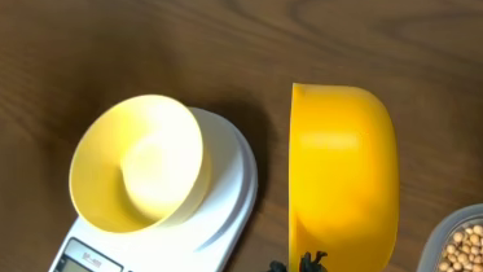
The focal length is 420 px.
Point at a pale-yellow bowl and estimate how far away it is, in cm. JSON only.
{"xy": [140, 166], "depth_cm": 38.2}
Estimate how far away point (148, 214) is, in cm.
36.2
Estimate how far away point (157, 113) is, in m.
0.36
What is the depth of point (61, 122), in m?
0.48
